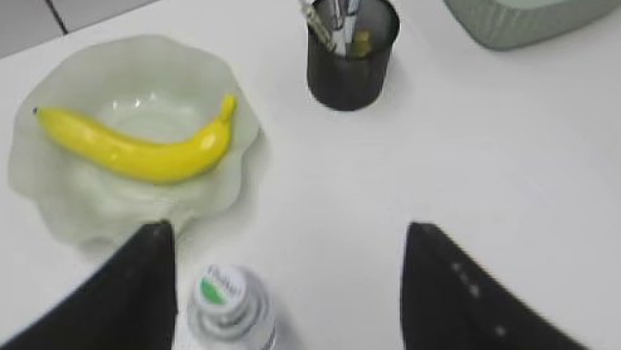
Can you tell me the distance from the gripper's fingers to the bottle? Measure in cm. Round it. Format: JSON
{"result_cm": 27}
